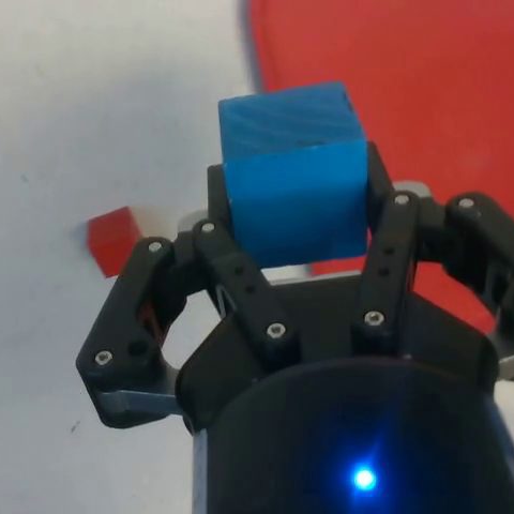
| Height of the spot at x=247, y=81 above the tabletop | 0 millimeters |
